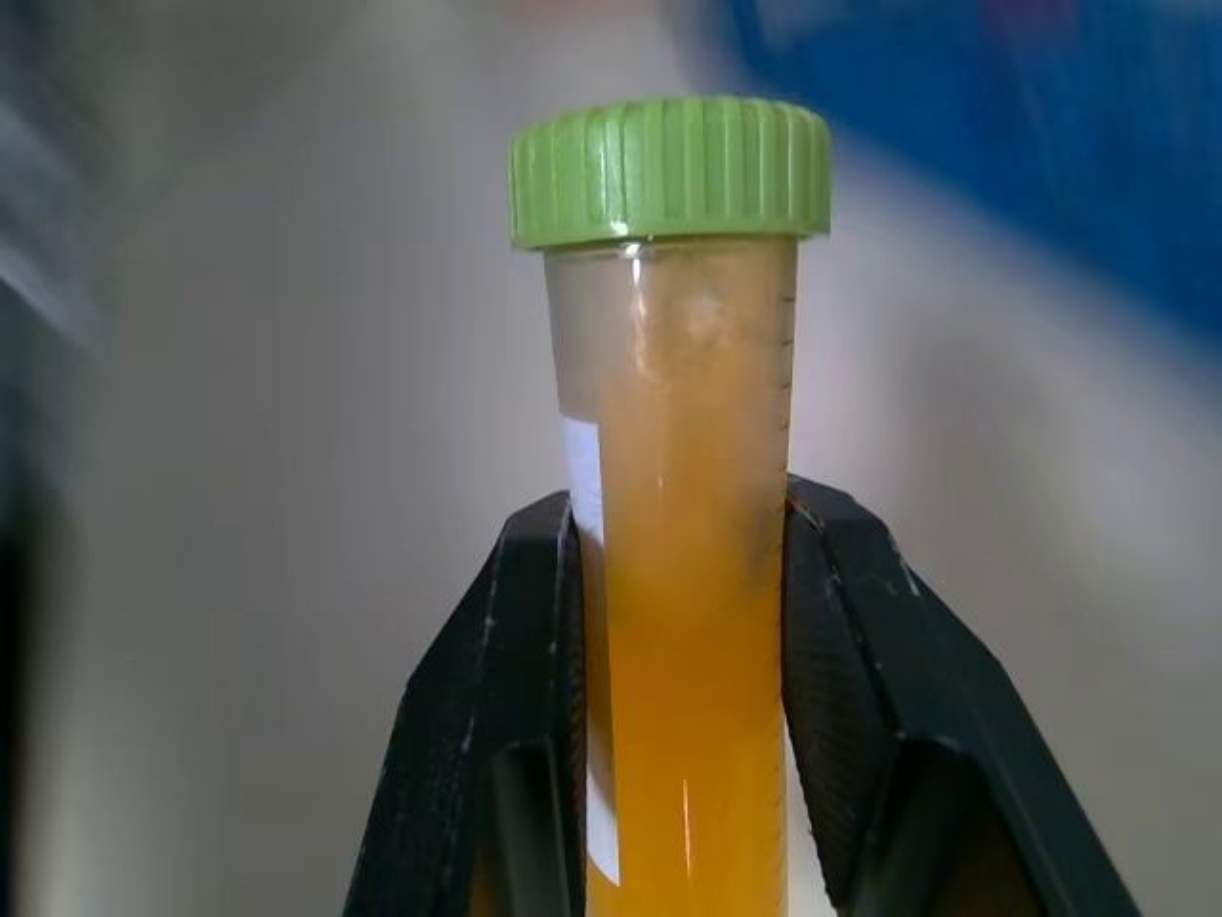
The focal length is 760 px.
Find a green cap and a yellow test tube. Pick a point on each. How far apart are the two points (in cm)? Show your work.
Green cap: at (718, 163), depth ≈ 6.7 cm
Yellow test tube: at (669, 209), depth ≈ 6.8 cm
Offset across the image ≈ 0.6 cm
Depth offset = 6.8 - 6.7 = 0.1 cm
Straight-line distance = √(offset across the image² + depth offset²) = √(0.6² + 0.1²) = 0.6 cm
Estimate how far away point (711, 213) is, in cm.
6.8
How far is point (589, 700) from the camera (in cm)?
8.5
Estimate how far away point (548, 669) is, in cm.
6.3
